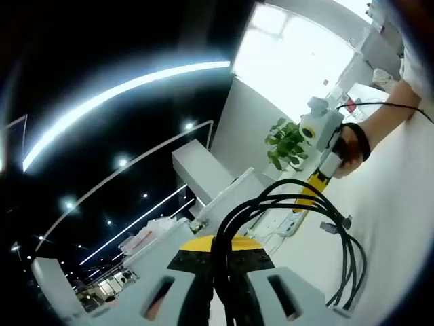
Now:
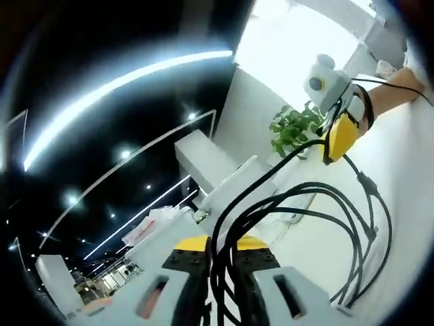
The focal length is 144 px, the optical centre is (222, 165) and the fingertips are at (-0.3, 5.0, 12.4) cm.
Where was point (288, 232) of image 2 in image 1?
[283, 245]
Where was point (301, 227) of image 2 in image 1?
[295, 240]
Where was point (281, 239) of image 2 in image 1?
[275, 251]
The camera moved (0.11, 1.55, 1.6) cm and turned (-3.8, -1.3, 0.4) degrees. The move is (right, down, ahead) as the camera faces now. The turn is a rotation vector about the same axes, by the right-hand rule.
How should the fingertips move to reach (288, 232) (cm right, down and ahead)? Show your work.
In image 1: (283, 245)
Lens distortion: too large to triangulate
Depth ~ 30.0 cm
Right of the camera ~ 16.5 cm
Down from the camera ~ 16.6 cm
Offset = (right, down, depth) - fingertips = (16.5, 16.6, 30.0) - (-0.3, 5.0, 12.4) = (16.8, 11.6, 17.6) cm
Between the fingers? no
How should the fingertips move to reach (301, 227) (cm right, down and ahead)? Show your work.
In image 1: (295, 240)
Lens distortion: too large to triangulate
Depth ~ 27.0 cm
Right of the camera ~ 18.2 cm
Down from the camera ~ 14.3 cm
Offset = (right, down, depth) - fingertips = (18.2, 14.3, 27.0) - (-0.3, 5.0, 12.4) = (18.5, 9.3, 14.6) cm
Between the fingers? no
